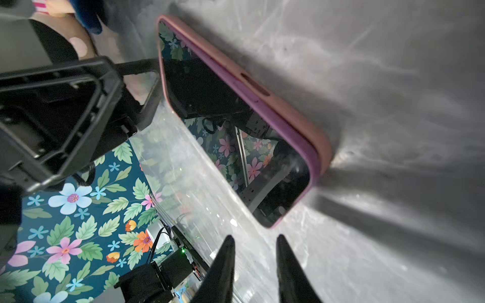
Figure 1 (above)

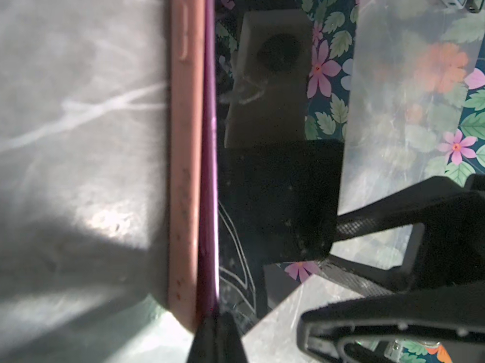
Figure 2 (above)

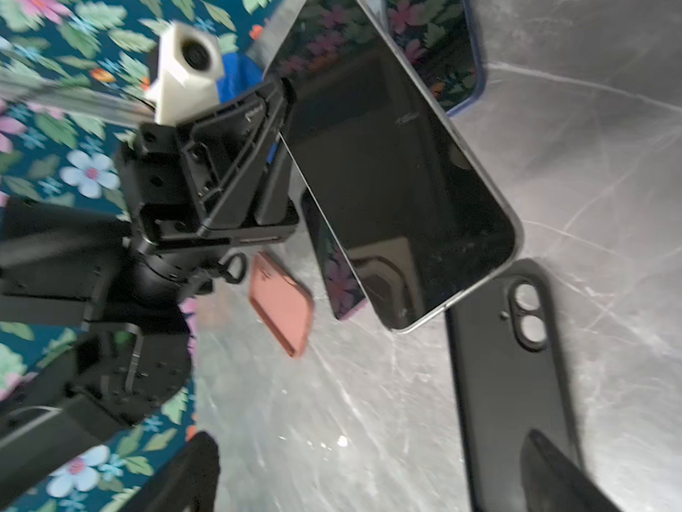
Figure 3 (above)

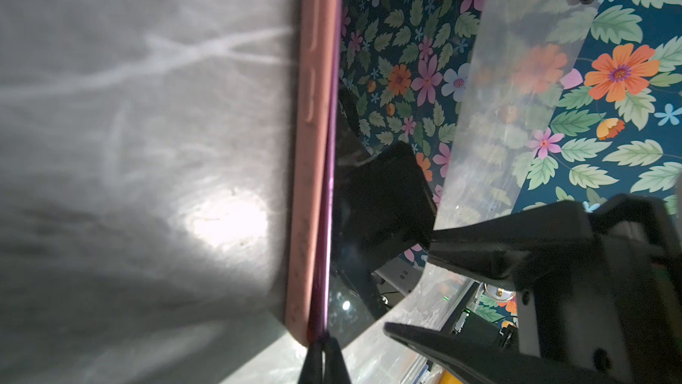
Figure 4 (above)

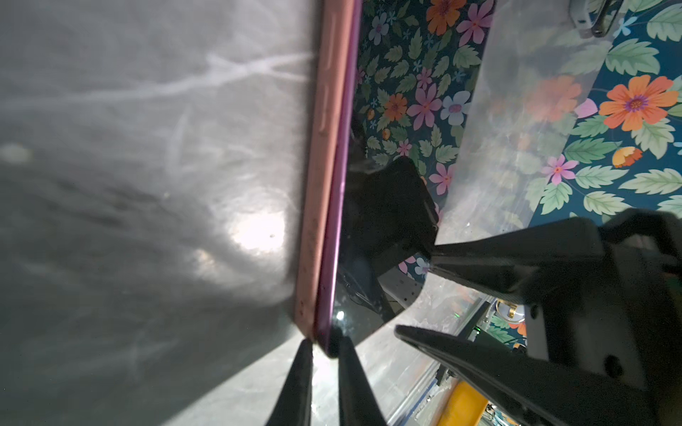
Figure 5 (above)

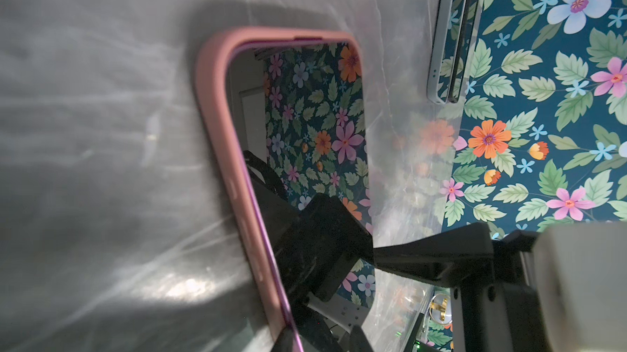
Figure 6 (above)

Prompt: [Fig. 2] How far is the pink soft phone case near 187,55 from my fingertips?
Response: 7.4 cm from the fingertips.

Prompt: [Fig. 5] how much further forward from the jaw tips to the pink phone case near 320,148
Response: 1.0 cm in the pointing direction.

